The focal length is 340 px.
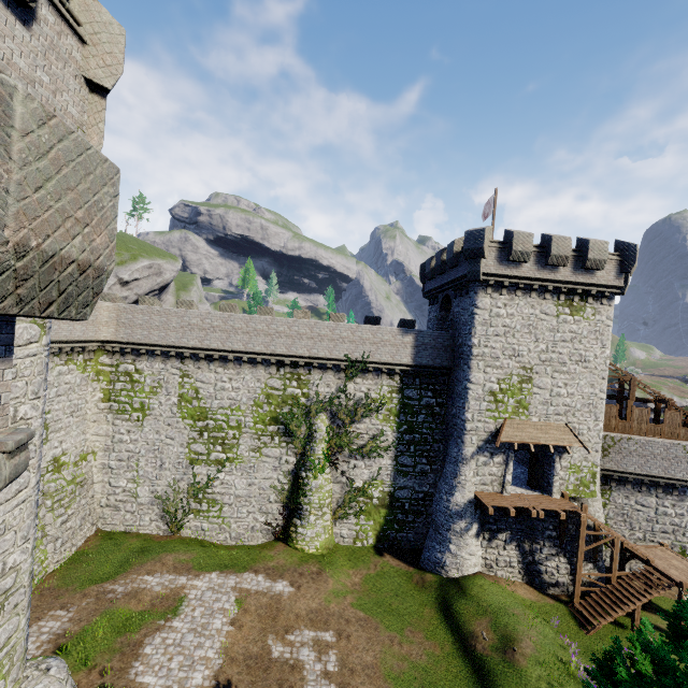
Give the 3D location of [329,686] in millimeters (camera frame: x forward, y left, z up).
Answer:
(15305, 646, -15233)

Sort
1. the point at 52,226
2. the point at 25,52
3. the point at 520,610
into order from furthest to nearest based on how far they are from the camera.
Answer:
the point at 520,610 > the point at 25,52 > the point at 52,226

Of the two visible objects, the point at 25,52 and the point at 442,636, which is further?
the point at 442,636

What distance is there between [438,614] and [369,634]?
175 inches

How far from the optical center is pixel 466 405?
898 inches

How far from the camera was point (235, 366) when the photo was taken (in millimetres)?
24609

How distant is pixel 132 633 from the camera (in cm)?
1631

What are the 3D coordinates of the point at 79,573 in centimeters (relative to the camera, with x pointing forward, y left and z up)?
(1939, 1494, -1294)

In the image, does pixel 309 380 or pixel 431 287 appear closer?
pixel 309 380

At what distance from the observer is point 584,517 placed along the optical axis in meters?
21.0

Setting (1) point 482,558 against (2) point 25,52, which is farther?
(1) point 482,558

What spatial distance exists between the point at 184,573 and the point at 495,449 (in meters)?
20.8

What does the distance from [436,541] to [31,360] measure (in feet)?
79.2

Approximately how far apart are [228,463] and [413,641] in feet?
50.5

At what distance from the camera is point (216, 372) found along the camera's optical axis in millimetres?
24531

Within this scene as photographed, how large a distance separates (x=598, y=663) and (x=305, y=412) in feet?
63.0

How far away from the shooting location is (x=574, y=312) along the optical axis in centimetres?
2311

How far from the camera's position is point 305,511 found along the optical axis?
2403cm

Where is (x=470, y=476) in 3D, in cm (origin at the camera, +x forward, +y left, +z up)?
(2272, -834, -877)

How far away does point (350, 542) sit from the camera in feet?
83.3

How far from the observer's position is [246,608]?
1866 centimetres

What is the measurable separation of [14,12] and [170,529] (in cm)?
2689

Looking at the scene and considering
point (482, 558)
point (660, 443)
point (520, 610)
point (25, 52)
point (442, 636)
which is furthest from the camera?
point (660, 443)
